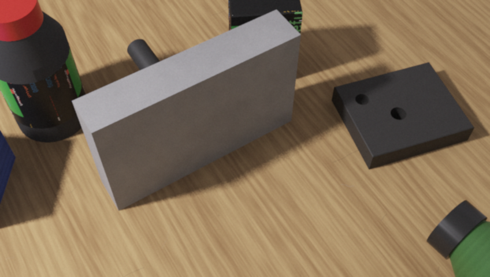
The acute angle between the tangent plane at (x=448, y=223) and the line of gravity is 57°.
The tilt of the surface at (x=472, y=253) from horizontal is 52°.
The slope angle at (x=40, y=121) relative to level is 90°.
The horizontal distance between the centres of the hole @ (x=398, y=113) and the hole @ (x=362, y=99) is 1 inch.
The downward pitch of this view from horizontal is 55°.
